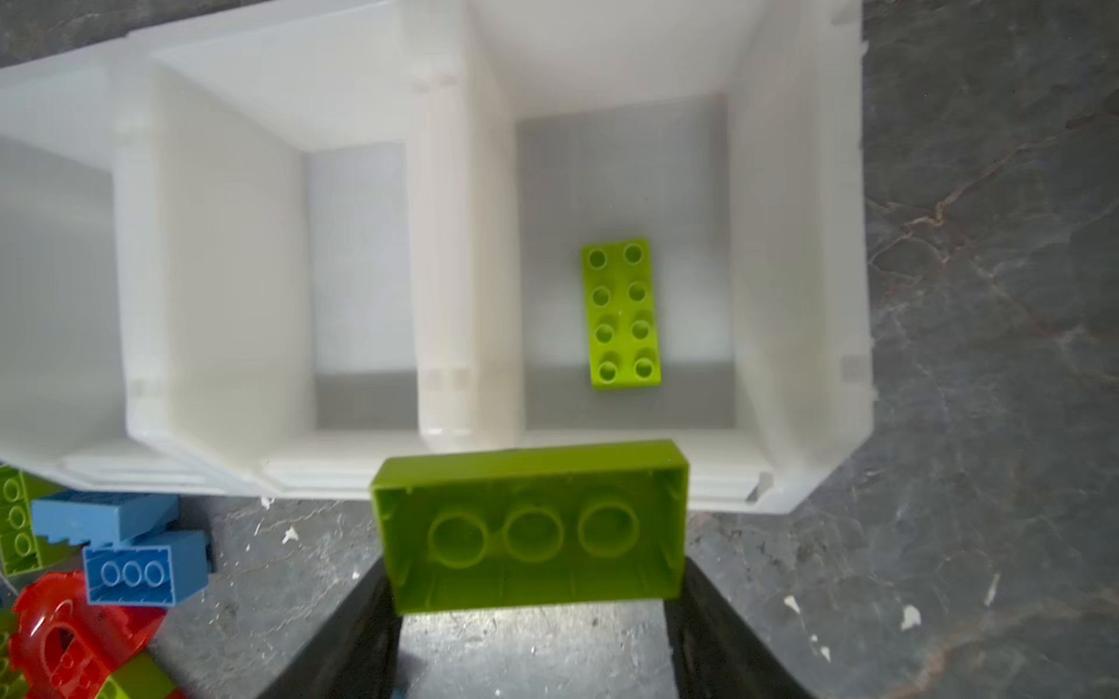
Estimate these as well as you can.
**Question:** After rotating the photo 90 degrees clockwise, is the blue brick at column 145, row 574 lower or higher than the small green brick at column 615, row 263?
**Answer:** higher

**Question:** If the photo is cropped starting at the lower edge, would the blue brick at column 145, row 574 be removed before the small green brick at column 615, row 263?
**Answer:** yes

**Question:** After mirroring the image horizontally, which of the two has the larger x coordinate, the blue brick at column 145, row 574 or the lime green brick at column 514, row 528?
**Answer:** the blue brick

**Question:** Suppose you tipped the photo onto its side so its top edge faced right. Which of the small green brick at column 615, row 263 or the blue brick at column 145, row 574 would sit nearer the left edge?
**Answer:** the blue brick

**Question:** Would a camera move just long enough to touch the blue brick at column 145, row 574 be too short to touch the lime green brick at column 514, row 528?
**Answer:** no

